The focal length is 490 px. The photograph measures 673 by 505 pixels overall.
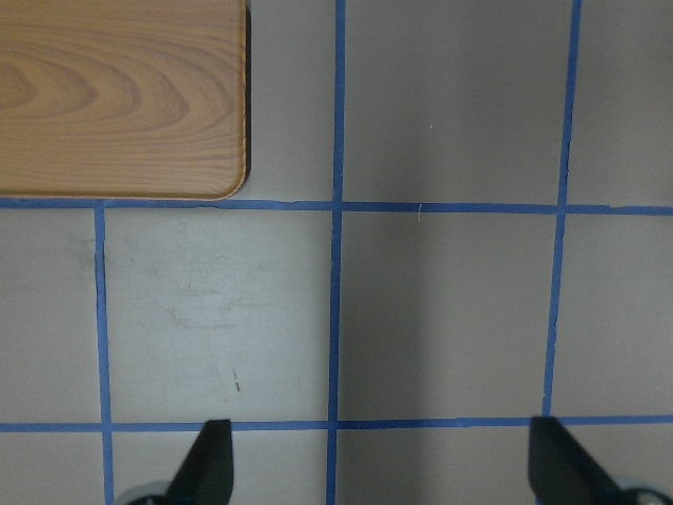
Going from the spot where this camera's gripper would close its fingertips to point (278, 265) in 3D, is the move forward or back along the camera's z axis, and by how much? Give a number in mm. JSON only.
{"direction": "forward", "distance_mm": 348}

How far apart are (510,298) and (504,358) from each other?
67mm

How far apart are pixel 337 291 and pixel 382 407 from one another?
139 millimetres

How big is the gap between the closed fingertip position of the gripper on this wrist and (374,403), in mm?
388

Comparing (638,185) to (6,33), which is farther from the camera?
(638,185)

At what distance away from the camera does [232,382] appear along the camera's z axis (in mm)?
520

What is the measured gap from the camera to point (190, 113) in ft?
1.586

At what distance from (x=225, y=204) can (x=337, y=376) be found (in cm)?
21.7

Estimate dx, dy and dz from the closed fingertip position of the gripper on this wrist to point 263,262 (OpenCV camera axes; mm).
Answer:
(-93, -47, 346)

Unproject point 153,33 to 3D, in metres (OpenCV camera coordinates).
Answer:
(-0.183, -0.213, 0.473)

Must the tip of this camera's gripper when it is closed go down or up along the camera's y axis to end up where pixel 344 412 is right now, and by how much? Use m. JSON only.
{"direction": "down", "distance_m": 0.118}

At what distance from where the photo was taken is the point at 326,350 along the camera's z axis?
0.522 meters

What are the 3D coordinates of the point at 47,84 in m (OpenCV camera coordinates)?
(-0.286, -0.163, 0.472)

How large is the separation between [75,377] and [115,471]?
4.42 inches

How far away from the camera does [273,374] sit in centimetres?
52.1

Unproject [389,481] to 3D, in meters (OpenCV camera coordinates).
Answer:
(0.054, 0.257, 0.544)

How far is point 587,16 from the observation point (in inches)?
19.65

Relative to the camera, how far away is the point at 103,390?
0.512 meters

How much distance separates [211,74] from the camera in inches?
18.92

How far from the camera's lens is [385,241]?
513 mm

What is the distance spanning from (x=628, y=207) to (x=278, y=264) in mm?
382

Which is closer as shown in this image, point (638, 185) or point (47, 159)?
point (47, 159)

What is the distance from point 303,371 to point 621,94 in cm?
44.8

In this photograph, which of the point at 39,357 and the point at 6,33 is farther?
the point at 39,357

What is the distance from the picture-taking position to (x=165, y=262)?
1.643 feet
